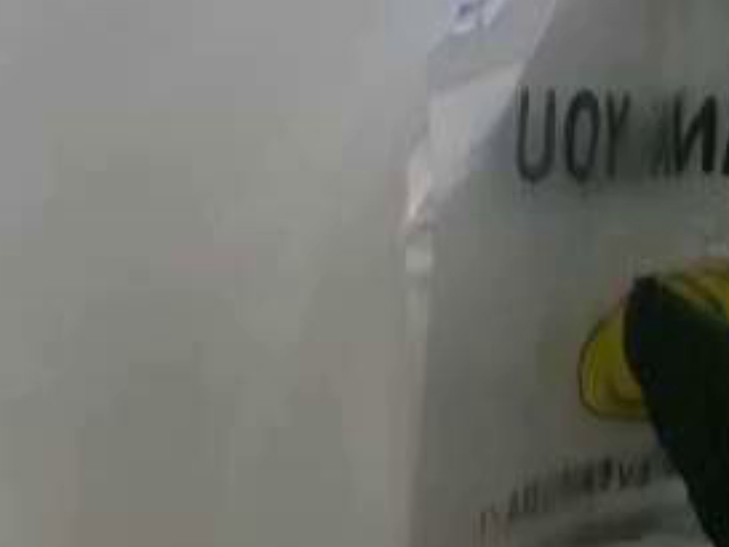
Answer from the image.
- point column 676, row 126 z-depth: 18.5 inches.
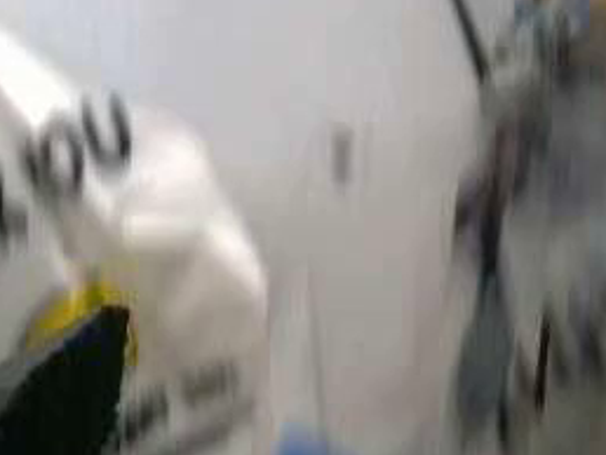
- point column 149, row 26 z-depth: 22.3 inches.
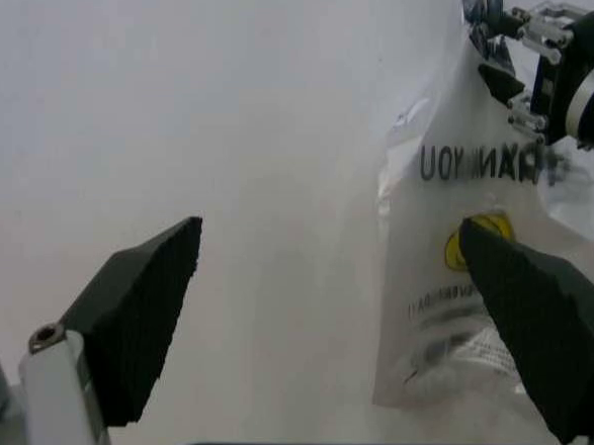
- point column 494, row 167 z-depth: 17.0 inches.
